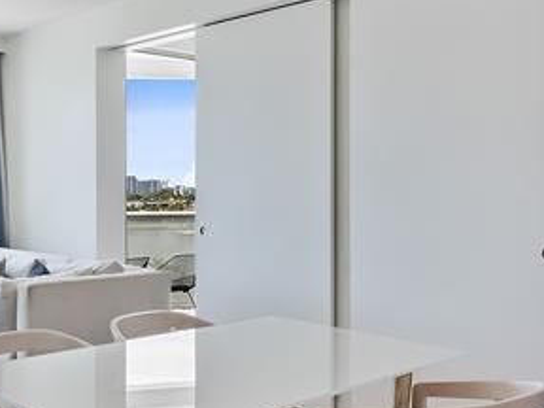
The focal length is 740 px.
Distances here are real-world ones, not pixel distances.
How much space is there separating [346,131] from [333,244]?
23.6 inches

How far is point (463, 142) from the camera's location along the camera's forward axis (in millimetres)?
3640

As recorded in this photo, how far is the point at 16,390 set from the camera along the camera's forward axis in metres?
1.85

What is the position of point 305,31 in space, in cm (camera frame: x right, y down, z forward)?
(15, -94, 417)

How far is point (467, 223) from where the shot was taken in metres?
3.64

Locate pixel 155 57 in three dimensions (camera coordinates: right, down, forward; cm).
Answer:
(-99, -125, 623)

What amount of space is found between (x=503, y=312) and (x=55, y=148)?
137 inches

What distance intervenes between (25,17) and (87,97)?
0.82 metres

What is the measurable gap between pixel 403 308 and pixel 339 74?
1247 millimetres

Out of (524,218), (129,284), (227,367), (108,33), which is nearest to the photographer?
(227,367)

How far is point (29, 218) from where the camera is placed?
19.4 ft

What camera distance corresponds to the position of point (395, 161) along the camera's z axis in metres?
3.85

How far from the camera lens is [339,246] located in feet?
13.5

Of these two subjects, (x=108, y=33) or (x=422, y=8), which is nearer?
(x=422, y=8)

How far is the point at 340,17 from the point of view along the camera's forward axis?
409cm

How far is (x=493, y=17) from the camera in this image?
139 inches

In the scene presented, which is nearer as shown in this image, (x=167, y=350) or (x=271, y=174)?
(x=167, y=350)

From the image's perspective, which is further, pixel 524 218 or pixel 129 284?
pixel 129 284

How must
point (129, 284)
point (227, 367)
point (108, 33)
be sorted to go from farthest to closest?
point (108, 33) > point (129, 284) > point (227, 367)

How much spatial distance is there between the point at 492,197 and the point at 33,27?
385 centimetres

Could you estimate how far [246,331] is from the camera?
276cm

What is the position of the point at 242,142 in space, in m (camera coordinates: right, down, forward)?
(-0.19, -0.36, 4.46)

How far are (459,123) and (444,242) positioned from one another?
0.55 meters
